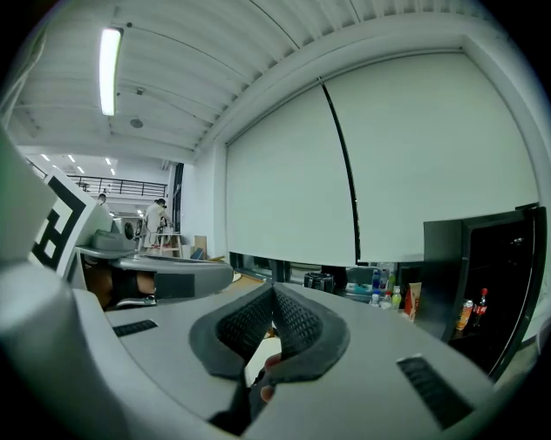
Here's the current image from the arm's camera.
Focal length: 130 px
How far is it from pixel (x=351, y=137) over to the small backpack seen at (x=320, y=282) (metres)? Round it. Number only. 1.10
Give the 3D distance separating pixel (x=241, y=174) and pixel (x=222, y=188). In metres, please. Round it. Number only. 0.42
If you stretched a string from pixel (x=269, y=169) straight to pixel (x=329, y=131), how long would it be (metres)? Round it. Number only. 0.68
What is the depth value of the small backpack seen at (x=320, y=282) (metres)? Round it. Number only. 0.87
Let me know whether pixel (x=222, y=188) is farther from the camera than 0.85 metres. yes
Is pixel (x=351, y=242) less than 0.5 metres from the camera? no
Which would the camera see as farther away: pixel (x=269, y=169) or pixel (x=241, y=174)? pixel (x=241, y=174)
